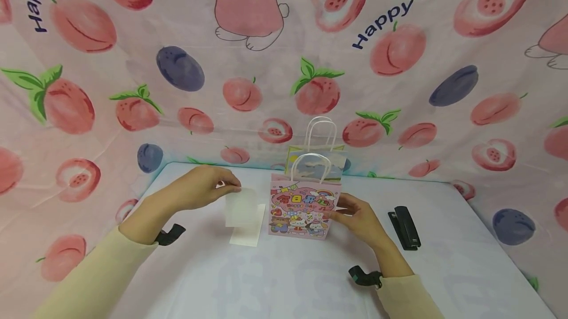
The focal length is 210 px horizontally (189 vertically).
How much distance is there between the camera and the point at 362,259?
0.51m

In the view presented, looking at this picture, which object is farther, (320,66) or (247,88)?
(247,88)

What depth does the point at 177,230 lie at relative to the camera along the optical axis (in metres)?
0.41

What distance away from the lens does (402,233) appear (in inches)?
21.68

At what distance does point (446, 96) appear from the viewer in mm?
497

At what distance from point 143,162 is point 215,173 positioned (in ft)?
1.32

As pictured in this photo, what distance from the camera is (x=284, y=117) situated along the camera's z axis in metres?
0.56

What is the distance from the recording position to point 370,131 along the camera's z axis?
1.860 ft

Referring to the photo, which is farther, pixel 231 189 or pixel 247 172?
pixel 247 172

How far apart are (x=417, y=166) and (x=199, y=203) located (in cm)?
66.5

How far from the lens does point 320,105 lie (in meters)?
0.53

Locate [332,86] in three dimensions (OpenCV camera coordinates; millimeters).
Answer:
(113, -187, 486)

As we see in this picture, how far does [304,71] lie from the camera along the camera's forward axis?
46.1cm

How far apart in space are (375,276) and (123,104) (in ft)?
2.37

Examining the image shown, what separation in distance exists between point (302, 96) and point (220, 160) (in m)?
0.38

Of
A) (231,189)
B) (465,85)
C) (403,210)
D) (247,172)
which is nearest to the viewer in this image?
(231,189)

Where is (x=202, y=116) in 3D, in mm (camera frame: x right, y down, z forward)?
(-218, -131, 575)

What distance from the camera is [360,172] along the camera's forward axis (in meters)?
0.73

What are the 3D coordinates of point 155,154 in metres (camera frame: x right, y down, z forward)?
(-0.412, -0.020, 0.690)

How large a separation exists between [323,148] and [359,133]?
12.3 centimetres

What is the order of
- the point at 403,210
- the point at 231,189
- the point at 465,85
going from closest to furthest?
the point at 231,189 → the point at 465,85 → the point at 403,210

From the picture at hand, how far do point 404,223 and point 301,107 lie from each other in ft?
1.40

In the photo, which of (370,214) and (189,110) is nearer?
(370,214)
